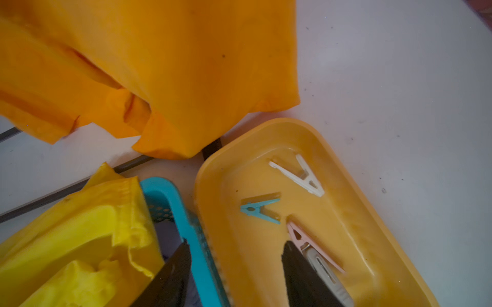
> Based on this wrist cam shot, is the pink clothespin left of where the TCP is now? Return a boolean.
false
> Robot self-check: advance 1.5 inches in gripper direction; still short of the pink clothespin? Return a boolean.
true
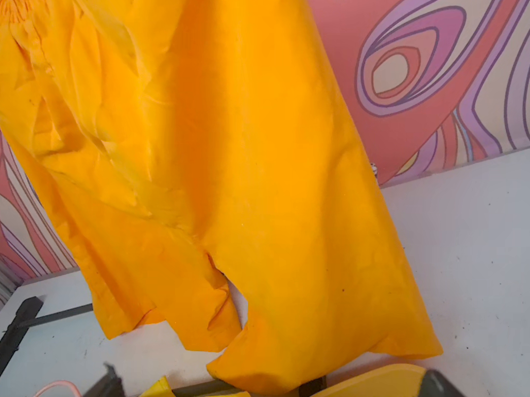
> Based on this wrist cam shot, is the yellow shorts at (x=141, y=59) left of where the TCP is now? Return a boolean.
true
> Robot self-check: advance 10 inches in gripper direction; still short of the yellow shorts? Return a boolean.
false
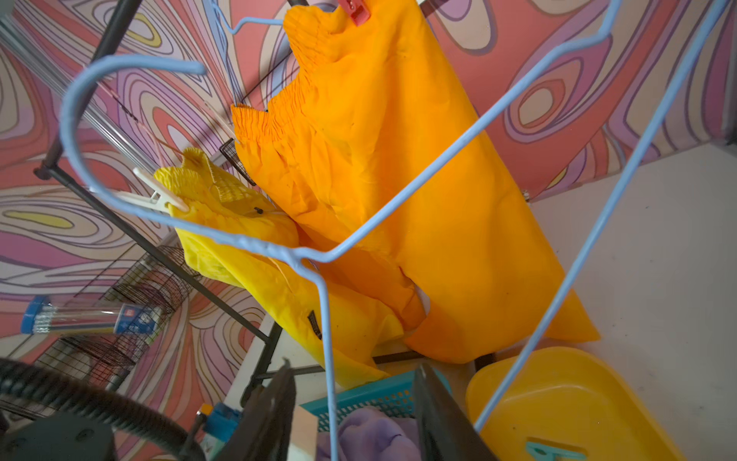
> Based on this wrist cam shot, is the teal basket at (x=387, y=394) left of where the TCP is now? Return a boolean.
false
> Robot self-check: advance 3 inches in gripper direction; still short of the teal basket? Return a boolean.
true
